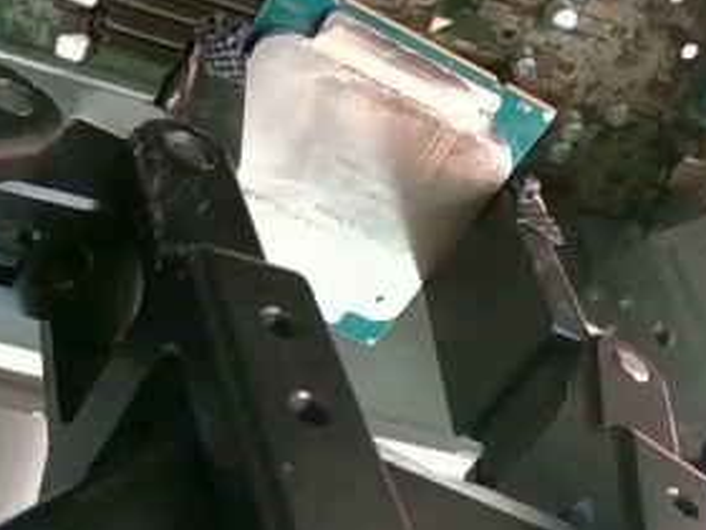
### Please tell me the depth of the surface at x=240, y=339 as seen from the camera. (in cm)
8.2 centimetres

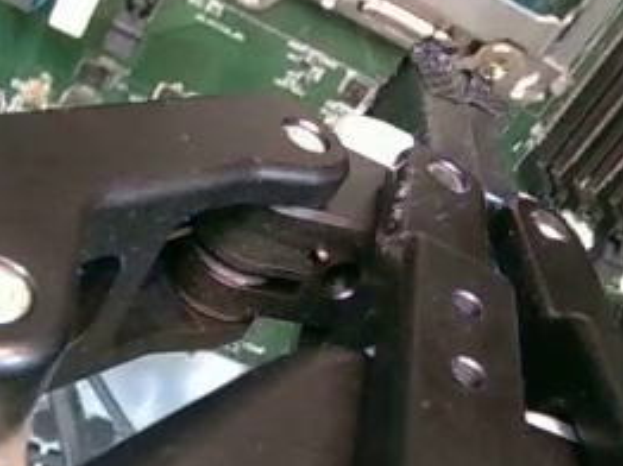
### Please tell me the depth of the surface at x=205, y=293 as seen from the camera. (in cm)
11.0 centimetres

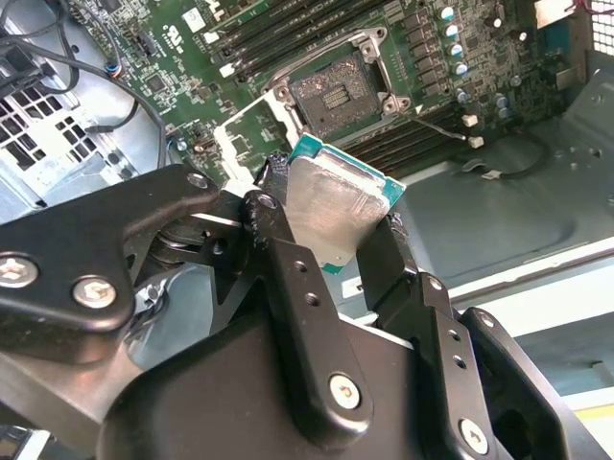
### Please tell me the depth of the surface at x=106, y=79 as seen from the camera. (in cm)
28.4 centimetres

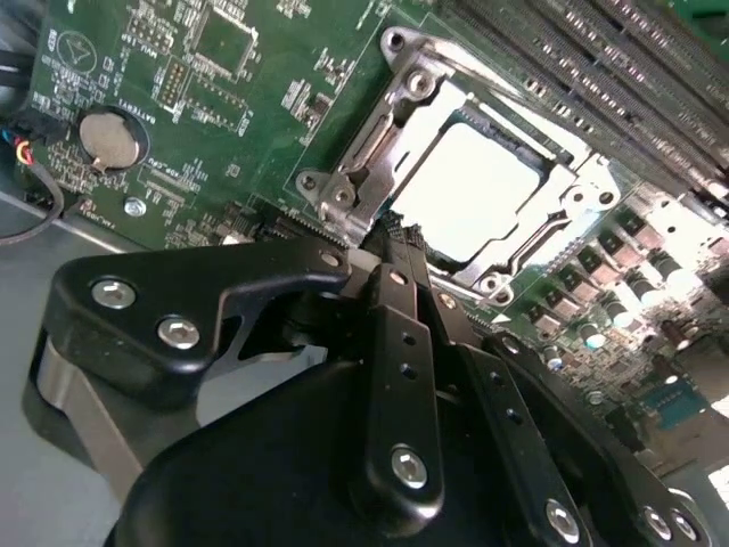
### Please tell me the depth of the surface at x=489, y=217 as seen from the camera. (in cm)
16.3 centimetres

